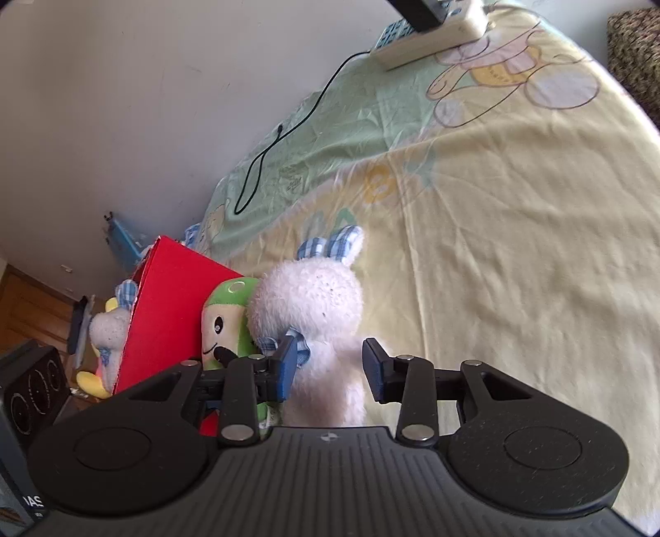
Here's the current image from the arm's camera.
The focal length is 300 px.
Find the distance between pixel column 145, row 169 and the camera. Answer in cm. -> 71.8 cm
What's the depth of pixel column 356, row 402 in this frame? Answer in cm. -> 15.8 cm
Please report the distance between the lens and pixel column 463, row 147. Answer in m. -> 0.206 m
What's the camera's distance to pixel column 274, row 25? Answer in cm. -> 40.2 cm
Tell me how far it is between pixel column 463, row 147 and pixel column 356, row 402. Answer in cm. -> 19.3 cm
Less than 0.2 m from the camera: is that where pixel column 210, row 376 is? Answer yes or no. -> yes
